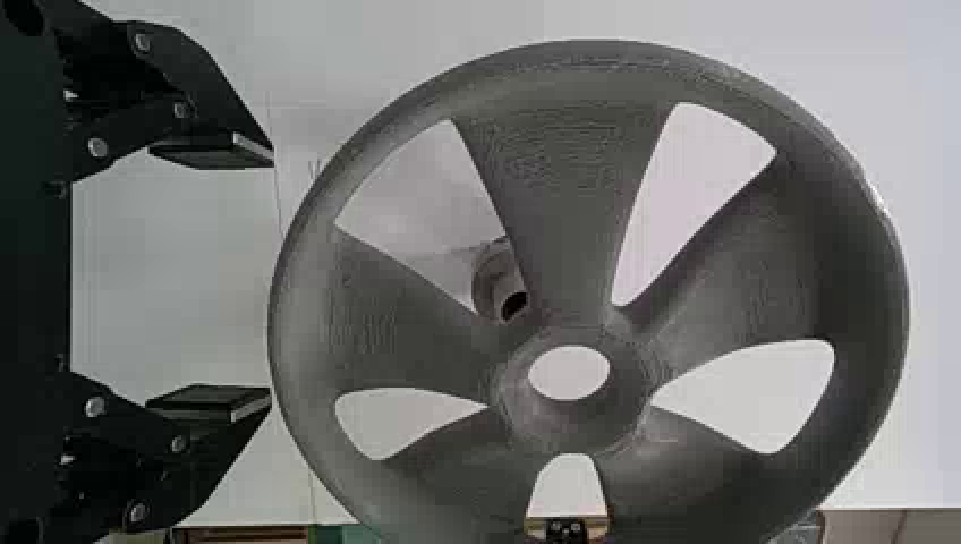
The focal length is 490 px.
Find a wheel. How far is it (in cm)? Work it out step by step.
Position in the image: (785, 273)
Edge pixels: (273, 292), (905, 292)
Span in the image = 905 - 273 = 632 px
True span ≈ 27.0 cm
Depth = focal length * true span / span in the image = 490 * 27.0 / 632 = 20.9 cm
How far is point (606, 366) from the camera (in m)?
0.472
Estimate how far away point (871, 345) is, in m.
0.216
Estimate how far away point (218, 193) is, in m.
0.410
